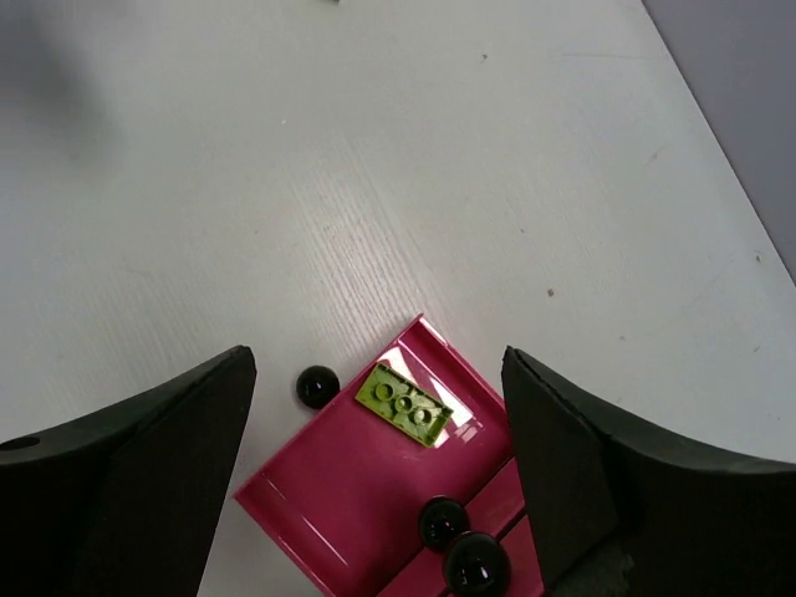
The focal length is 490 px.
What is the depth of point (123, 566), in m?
0.082
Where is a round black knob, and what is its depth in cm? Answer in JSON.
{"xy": [316, 384], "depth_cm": 33.2}
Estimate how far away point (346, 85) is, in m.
0.390
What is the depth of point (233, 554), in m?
0.341
